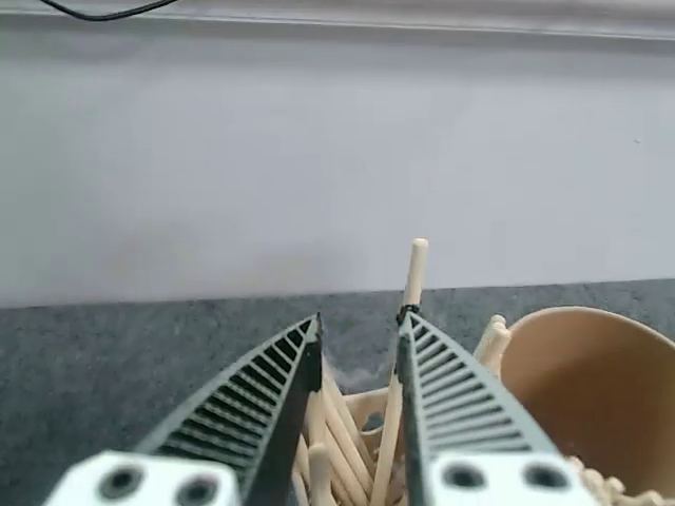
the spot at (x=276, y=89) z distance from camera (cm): 30.9
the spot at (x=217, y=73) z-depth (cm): 29.9
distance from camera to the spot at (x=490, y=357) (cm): 17.1
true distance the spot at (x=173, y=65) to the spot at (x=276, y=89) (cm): 6.4
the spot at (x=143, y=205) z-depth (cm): 35.9
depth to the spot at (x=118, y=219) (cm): 36.5
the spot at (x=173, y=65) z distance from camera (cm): 29.3
